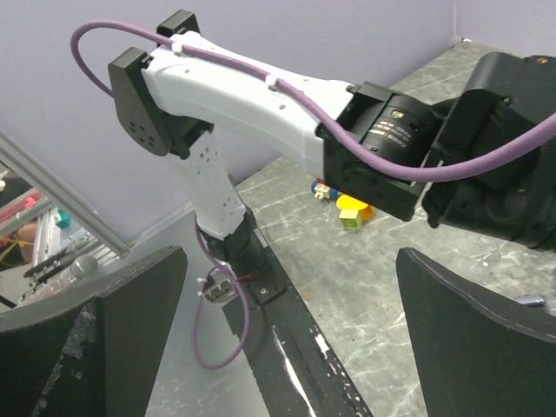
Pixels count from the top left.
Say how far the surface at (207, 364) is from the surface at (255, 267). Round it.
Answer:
That's roughly 7 inches.
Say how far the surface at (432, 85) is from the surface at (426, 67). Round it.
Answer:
That's roughly 3 inches.
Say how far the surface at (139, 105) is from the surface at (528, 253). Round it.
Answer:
That's roughly 21 inches.
